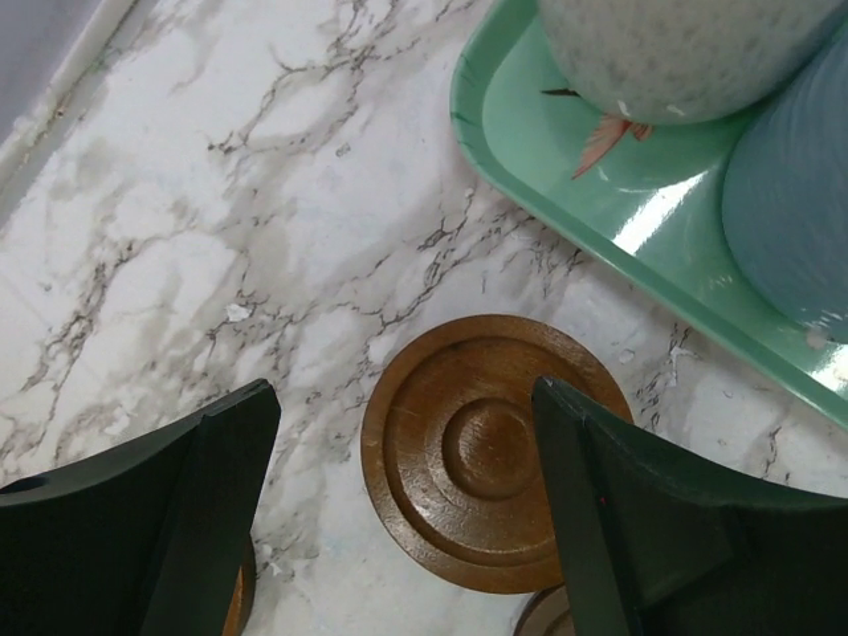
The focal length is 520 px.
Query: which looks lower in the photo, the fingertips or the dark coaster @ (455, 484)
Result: The dark coaster @ (455, 484) is lower in the photo.
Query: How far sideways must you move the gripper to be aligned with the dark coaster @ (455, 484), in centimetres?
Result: About 1.8 centimetres right.
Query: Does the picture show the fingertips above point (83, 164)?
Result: No.
